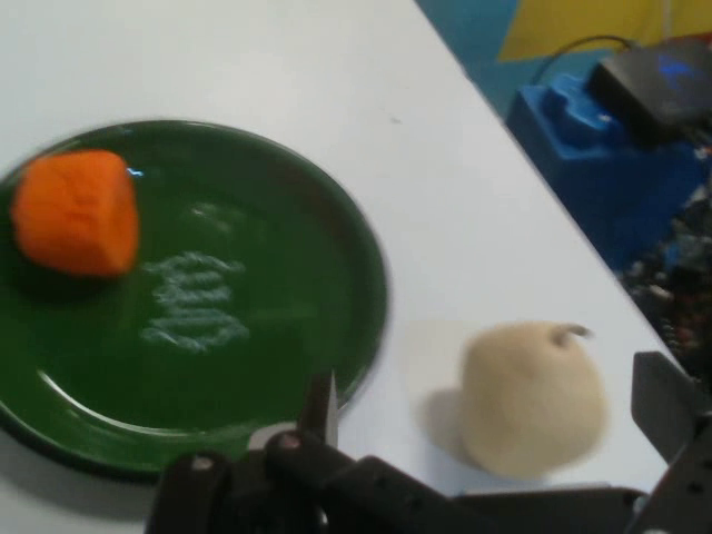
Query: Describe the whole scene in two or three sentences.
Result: A green plate holding an orange object sits on a white table, with a pale, rounded object that has a short stem resting beside it. Dark gripper parts reach in from the bottom of the view. Beyond the table's edge there is a blue object with a black device on it, near a blue and yellow background.
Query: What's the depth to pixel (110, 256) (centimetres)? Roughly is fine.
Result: 35 centimetres.
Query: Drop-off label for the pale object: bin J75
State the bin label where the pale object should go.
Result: Bin J75
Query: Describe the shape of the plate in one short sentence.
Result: The plate is round with a slightly raised rim.
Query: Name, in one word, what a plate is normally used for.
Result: Eating
